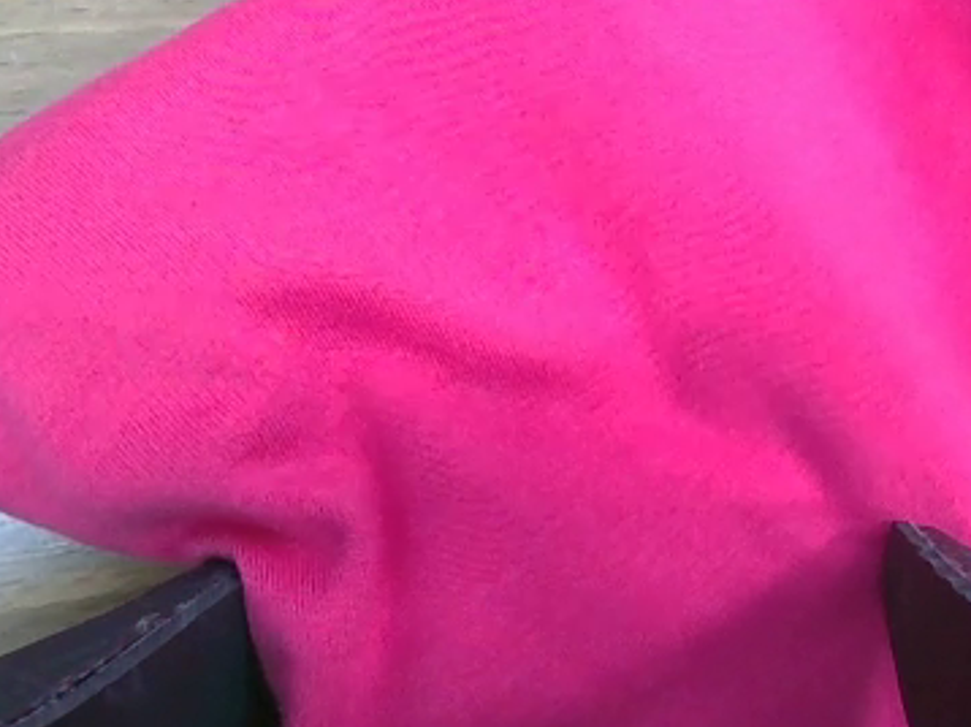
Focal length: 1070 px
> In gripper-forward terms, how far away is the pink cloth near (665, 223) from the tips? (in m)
0.035
